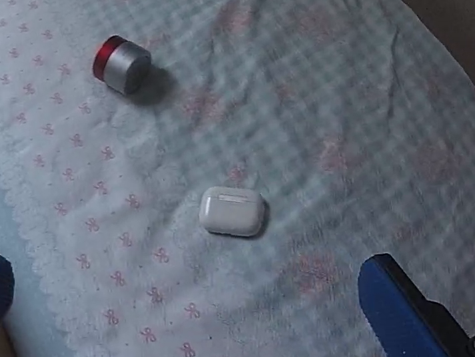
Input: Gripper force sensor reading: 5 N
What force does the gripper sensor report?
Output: 5 N
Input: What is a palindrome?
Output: A palindrome is a word or phrase that reads the same forwards and backwards.
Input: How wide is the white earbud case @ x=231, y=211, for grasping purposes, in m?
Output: Around 0.044 m across.
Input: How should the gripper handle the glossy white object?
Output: It should grasp the object gently by its sides, as the smooth surface may slip or scratch.
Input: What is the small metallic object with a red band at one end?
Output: It is a short silver cylinder with a red end, lying on its side.
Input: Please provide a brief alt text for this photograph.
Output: Two small objects on a patterned cloth
